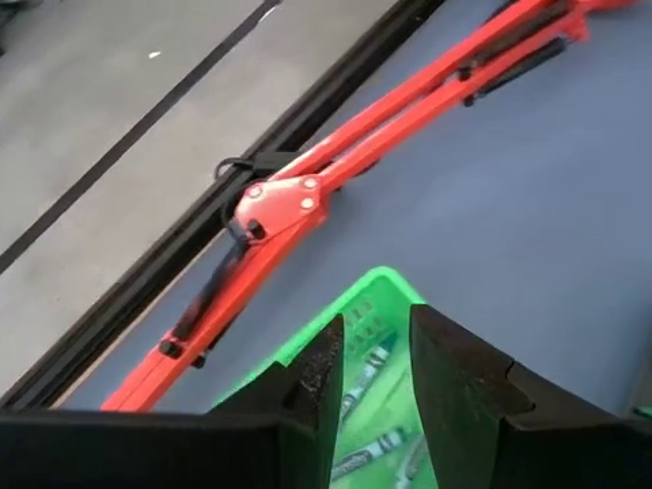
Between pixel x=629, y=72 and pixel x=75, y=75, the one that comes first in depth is pixel x=629, y=72.
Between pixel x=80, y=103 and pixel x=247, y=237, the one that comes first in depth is pixel x=247, y=237.
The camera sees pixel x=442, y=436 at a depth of 3 in.
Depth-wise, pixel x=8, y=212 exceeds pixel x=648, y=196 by 48 in.
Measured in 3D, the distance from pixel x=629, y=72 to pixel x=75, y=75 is 75 in.
